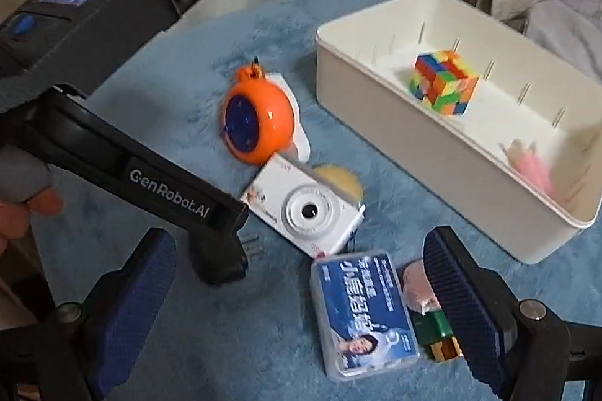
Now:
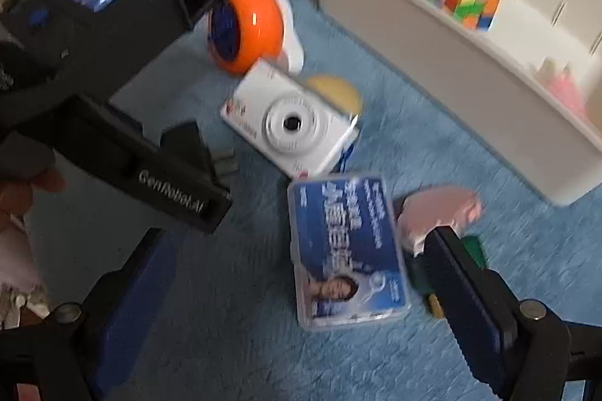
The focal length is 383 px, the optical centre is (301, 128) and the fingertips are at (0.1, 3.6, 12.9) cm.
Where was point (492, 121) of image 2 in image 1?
[472, 200]
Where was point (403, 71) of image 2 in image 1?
[393, 158]
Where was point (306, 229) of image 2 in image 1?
[332, 299]
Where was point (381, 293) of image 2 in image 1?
[396, 346]
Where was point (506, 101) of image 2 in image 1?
[485, 185]
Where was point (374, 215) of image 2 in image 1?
[385, 285]
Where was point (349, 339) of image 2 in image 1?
[368, 385]
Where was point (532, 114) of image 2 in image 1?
[506, 195]
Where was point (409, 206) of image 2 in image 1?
[409, 274]
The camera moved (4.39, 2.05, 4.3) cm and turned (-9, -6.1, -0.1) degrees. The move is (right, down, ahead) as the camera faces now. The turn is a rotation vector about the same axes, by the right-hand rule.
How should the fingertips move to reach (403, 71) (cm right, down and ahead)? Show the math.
Same point in image 1: (393, 158)
Lens distortion: small
Without the rotation = (393, 158) rotated by (9, 6.1, 0.1) degrees = (438, 98)
Shift in x = 438 − 403 = 35 px
Pixels from centre = 438 − 301 = 137 px
Depth = (focal length × move right − pixels from centre × move ahead) / shift = (383 × 4.39 − 137 × 4.3) / 35 = (1681.37 − 589.1) / 35 = 1092.27 / 35 = 31.2 cm
Right of the camera ≈ 8.6 cm
Down from the camera ≈ -4.8 cm
Offset = (right, down, depth) − fingertips = (8.6, -4.8, 31.2) − (0.1, 3.6, 12.9) = (8.5, -8.4, 18.3) cm
Would closing now pinch that exact spot? no
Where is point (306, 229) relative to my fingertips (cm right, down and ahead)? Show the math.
Same point in image 1: (332, 299)
Lens distortion: large, but it mostly cancels out here
Without the rotation = (332, 299) rotated by (9, 6.1, 0.1) degrees = (371, 233)
Shift in x = 371 − 306 = 65 px
Pixels from centre = 371 − 301 = 70 px
Depth = (focal length × move right − pixels from centre × move ahead) / shift = (383 × 4.39 − 70 × 4.3) / 65 = (1681.37 − 301) / 65 = 1380.37 / 65 = 21.2 cm
Right of the camera = (x − centre x) × depth / focal length = (306 − 301) × 21.2 / 383 = 0.3 cm
Down from the camera = (y − centre y) × depth / focal length = (229 − 128) × 21.2 / 383 = 5.6 cm
Offset = (right, down, depth) − fingertips = (0.3, 5.6, 21.2) − (0.1, 3.6, 12.9) = (0.2, 2.0, 8.3) cm
Would closing now pinch that exact spot? no
